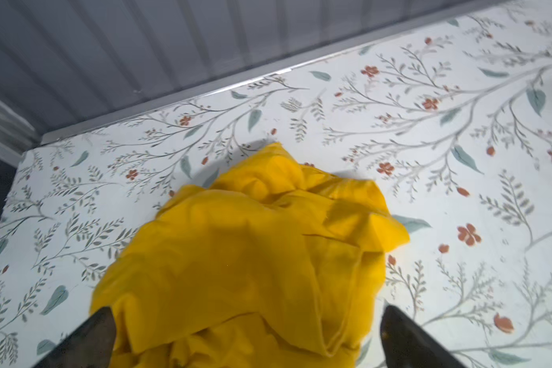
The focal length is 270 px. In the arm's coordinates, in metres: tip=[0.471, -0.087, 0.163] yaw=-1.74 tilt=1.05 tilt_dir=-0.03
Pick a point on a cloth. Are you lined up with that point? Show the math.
Cloth: at (252, 343)
Where the gripper would land if it went straight down: (276, 336)
Offset right in the picture: about -0.016 m
Offset up in the picture: about -0.004 m
Picture right, in the arm's axes = (cos(yaw), sin(yaw)) = (cos(-1.74), sin(-1.74)) = (-0.168, -0.986)
Picture up, in the arm's axes = (-sin(yaw), cos(yaw)) = (0.986, -0.168)
Move = offset right * picture right + offset up * picture up = -0.016 * (-0.168, -0.986) + (-0.004) * (0.986, -0.168) = (-0.001, 0.016) m
Goal = tip + move = (0.471, -0.087) + (-0.001, 0.016) = (0.470, -0.071) m
Length of the move = sqrt((-0.001)^2 + 0.016^2) = 0.016 m
Lined up (within 0.02 m)? 0.016 < 0.02, so yes
